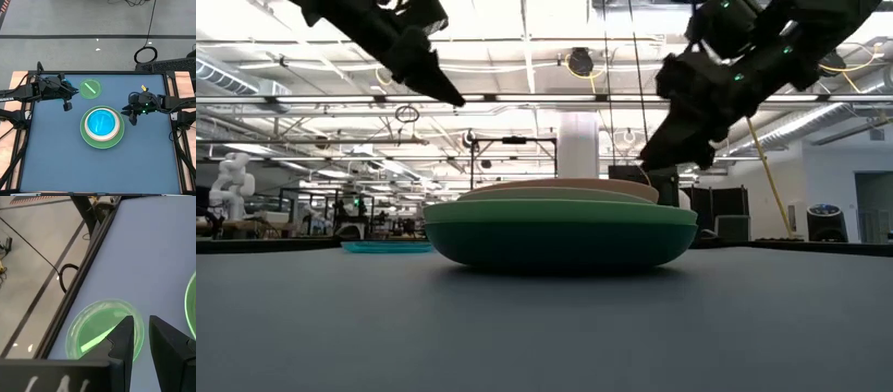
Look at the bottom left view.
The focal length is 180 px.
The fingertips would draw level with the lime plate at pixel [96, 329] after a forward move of 22 centimeters.
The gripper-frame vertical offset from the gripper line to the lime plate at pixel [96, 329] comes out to 14 centimeters down.
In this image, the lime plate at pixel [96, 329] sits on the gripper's left.
